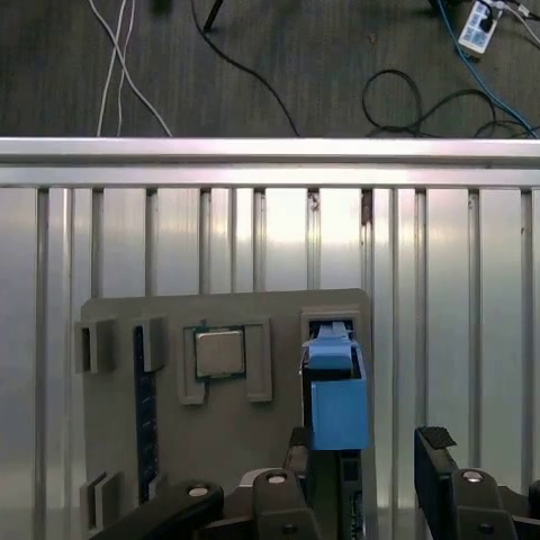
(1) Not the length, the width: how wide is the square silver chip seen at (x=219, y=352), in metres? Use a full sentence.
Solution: To grasp the square silver chip seen at (x=219, y=352), the gripper must open about 0.034 metres.
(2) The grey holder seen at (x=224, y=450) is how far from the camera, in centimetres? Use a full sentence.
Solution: From where the picture was taken, the grey holder seen at (x=224, y=450) is about 31.8 centimetres away.
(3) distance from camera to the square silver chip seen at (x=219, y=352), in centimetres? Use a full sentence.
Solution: The distance between the lens and the square silver chip seen at (x=219, y=352) is 31.0 centimetres.
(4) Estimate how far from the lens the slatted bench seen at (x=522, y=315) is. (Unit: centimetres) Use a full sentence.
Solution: From the viewpoint of this photo, the slatted bench seen at (x=522, y=315) is 33.6 centimetres away.
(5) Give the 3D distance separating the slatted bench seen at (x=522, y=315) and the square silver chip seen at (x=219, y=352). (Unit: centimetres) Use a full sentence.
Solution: The direct distance between the slatted bench seen at (x=522, y=315) and the square silver chip seen at (x=219, y=352) works out to 22.4 centimetres.
